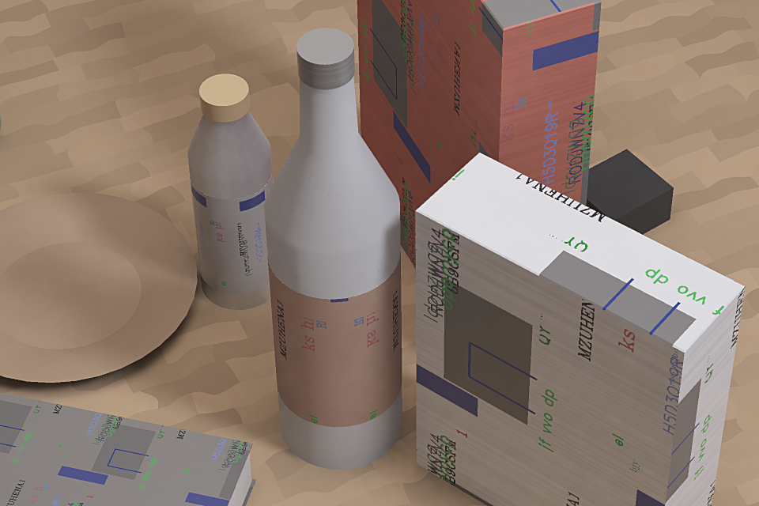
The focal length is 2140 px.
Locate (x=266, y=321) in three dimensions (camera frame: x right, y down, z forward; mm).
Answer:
(-74, 44, 1389)

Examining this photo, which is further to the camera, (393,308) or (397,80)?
(397,80)

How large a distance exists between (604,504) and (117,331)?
1.170ft

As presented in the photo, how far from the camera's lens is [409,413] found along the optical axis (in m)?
1.332

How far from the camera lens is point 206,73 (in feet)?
5.136

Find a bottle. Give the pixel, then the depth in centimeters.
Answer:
(230, 195), 132.4 centimeters

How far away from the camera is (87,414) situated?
1288 mm

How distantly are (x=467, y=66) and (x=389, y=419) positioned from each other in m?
0.226

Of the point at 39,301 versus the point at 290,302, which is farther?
the point at 39,301

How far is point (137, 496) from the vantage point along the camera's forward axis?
1.244 m

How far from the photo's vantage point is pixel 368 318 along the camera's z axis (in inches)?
47.75

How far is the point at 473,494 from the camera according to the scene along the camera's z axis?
4.201 ft

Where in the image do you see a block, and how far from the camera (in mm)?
(629, 193), 1426 mm

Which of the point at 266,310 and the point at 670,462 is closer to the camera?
the point at 670,462

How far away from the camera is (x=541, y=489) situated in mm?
1230

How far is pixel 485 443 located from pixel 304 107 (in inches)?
9.41

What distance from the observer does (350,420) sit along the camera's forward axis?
1.269 meters

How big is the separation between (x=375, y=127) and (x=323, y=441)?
235mm

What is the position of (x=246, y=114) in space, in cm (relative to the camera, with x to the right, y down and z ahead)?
(-8.1, -8.5, 130.7)
